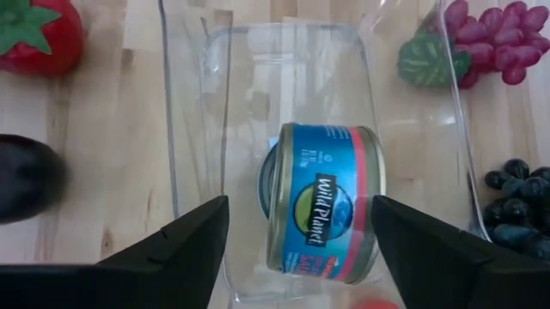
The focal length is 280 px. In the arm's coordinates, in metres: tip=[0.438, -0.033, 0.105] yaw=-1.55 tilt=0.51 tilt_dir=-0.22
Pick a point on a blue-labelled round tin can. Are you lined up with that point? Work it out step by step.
Blue-labelled round tin can: at (322, 213)
Spot straight below the gripper: (299, 205)
Offset right in the picture ≈ 0.009 m
Offset up in the picture ≈ -0.003 m
Picture right, in the arm's axes = (cos(yaw), sin(yaw)) = (cos(-1.55), sin(-1.55)) = (0.021, -1.000)
Picture up, in the arm's axes = (-sin(yaw), cos(yaw)) = (1.000, 0.021)
Move = offset right * picture right + offset up * picture up = 0.009 * (0.021, -1.000) + (-0.003) * (1.000, 0.021) = (-0.003, -0.009) m
Target = tip + move = (0.438, -0.033) + (-0.003, -0.009) = (0.435, -0.042) m
Distance to move = sqrt((-0.003)^2 + (-0.009)^2) = 0.009 m
Lined up (within 0.02 m)? 0.009 < 0.02, so yes
